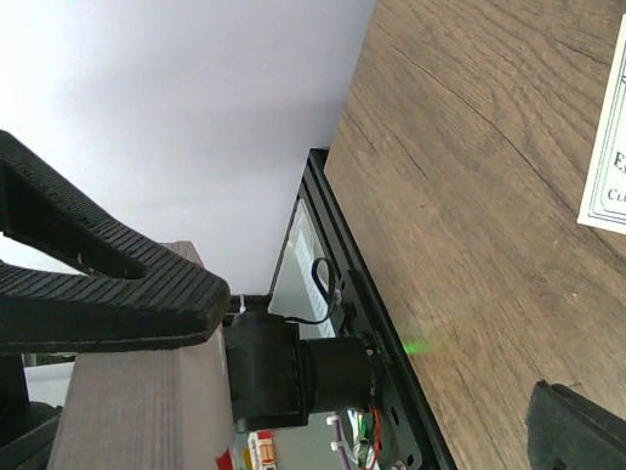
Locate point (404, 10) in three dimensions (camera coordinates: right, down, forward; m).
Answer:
(0.078, -0.191, 0.400)

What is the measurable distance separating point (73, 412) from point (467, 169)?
11.42 inches

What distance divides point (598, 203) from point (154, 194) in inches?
21.10

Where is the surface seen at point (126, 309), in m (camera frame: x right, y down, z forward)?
(-0.030, 0.012, 0.077)

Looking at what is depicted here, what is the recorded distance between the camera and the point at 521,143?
0.268 meters

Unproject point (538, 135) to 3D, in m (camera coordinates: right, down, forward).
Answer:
(0.124, -0.055, 0.256)

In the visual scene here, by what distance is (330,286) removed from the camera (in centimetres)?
50.7

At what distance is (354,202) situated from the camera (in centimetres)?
48.0

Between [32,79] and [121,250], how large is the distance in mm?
498

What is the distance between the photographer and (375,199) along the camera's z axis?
0.439m

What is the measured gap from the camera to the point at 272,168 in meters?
0.632

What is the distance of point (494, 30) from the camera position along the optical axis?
0.292 metres

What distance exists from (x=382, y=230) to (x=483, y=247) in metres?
0.137

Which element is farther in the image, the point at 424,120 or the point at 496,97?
the point at 424,120

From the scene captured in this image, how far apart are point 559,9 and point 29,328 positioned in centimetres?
27.8

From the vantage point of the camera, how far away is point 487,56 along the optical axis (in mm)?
298

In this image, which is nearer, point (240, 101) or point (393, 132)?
point (393, 132)

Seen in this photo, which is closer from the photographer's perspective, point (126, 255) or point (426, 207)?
point (126, 255)

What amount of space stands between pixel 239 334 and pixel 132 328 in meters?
0.291

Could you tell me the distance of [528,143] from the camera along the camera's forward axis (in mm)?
262

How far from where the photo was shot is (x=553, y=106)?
24.7 cm

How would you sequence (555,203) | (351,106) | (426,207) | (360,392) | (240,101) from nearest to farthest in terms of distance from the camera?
(555,203), (426,207), (360,392), (351,106), (240,101)

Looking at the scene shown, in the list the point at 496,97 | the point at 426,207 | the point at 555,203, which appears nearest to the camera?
the point at 555,203
